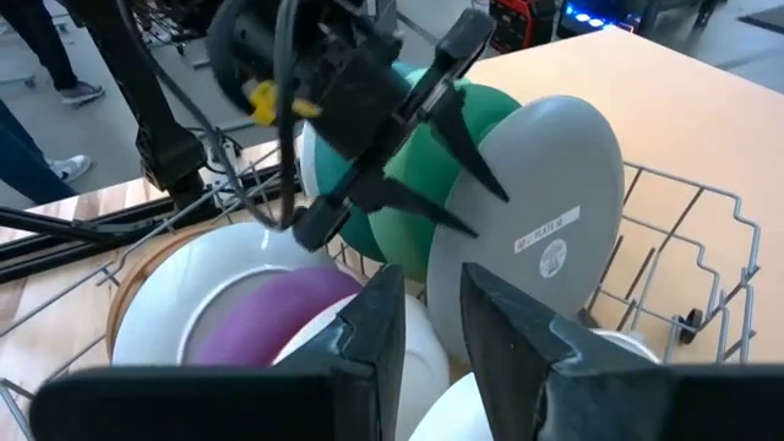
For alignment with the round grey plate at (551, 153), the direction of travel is right.
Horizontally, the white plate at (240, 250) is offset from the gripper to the left.
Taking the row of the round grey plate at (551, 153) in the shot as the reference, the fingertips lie below it.
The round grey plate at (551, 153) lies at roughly 0.314 m from the camera.
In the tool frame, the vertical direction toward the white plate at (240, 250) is down.
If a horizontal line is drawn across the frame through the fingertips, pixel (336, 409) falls below it.
